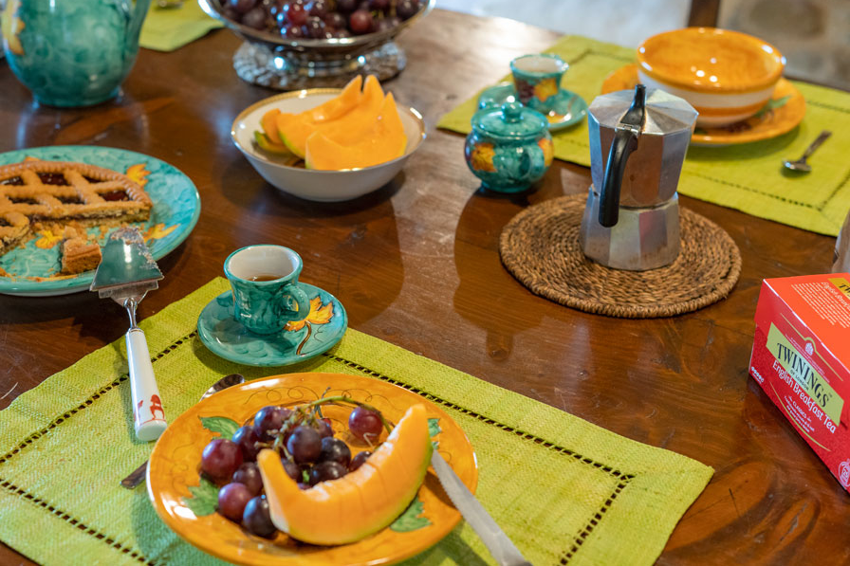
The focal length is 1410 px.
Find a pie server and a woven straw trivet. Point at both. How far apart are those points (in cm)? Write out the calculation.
Pie server: at (129, 292), depth ≈ 130.4 cm
Woven straw trivet: at (608, 287), depth ≈ 136.1 cm
Difference across the image ≈ 45.4 cm
Depth difference = 136.1 - 130.4 = 5.7 cm
Distance = sqrt(difference across the image^2 + depth difference^2) = sqrt(45.4^2 + 5.7^2) = 45.8 cm
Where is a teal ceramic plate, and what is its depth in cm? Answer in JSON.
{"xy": [44, 247], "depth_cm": 141.8}
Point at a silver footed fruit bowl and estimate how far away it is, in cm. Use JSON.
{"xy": [338, 38], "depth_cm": 170.8}
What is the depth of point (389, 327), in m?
1.312
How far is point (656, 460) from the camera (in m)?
1.166
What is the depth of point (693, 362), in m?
1.270
